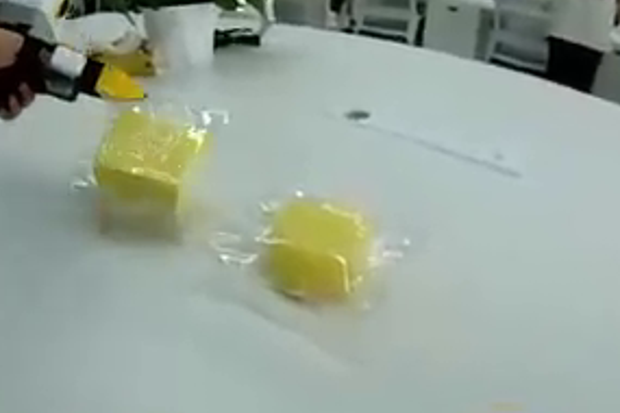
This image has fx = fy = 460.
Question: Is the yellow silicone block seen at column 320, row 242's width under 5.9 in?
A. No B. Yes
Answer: B. Yes

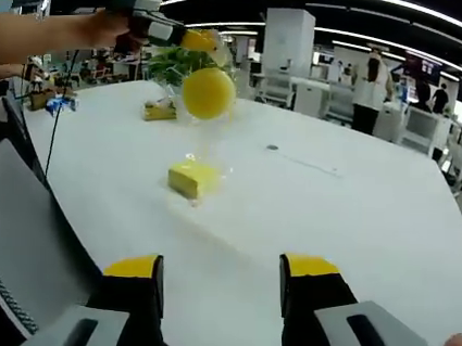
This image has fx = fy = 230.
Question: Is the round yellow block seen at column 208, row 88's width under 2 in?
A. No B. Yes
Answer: A. No

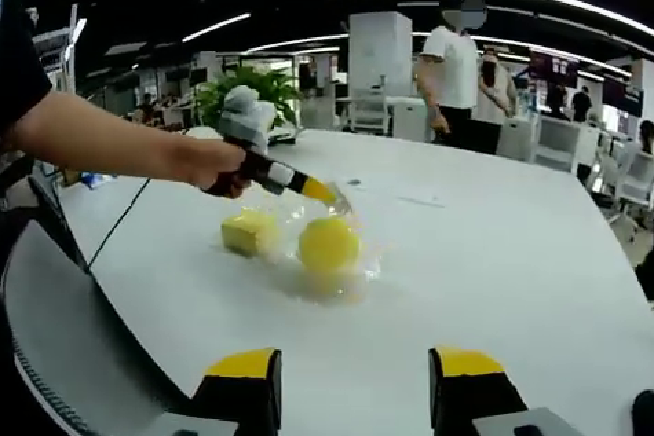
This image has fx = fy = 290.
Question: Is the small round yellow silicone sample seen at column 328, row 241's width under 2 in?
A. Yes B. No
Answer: B. No

